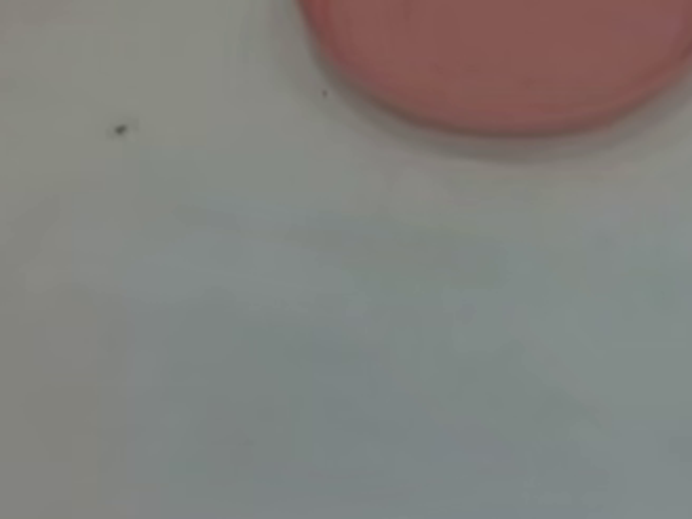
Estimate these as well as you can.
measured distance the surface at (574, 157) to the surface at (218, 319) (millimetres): 163
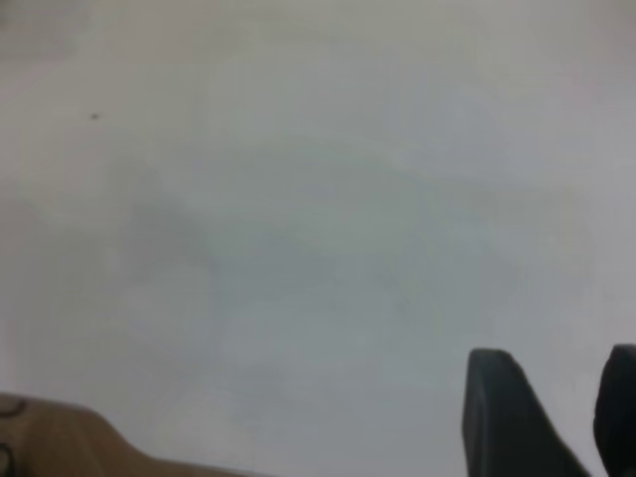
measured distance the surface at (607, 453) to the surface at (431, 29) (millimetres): 520
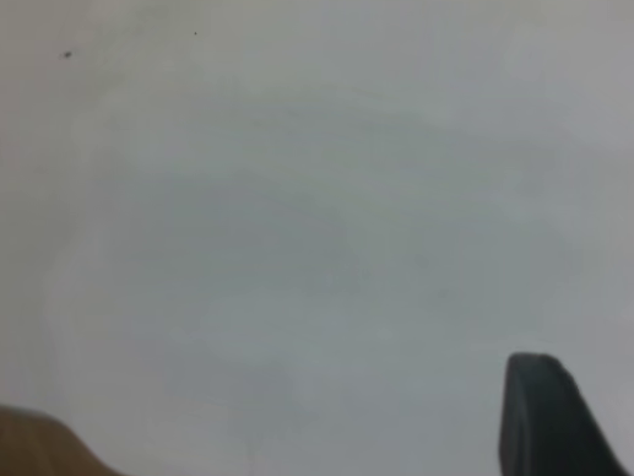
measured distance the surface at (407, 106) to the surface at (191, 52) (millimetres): 157
